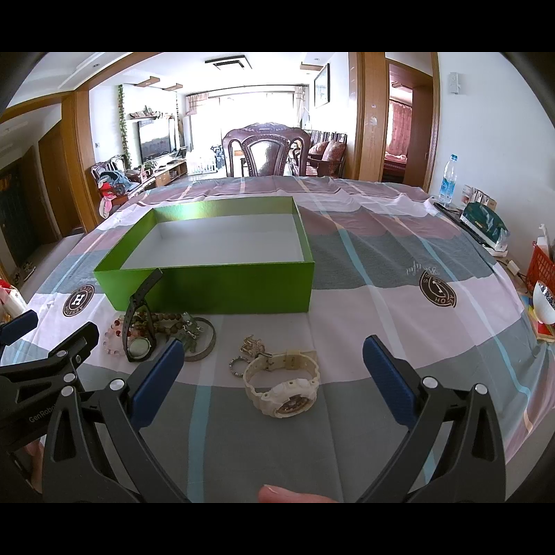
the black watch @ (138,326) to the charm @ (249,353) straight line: 0.141 metres.
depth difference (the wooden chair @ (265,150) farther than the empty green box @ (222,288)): 0.735 metres.
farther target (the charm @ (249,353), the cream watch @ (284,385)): The charm.
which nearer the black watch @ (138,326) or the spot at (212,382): The spot at (212,382).
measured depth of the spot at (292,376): 0.191 metres.
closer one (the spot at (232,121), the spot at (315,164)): The spot at (315,164).
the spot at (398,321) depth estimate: 0.235 metres.
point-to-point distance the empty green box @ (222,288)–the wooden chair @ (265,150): 0.989 metres.
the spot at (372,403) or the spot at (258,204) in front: The spot at (372,403).
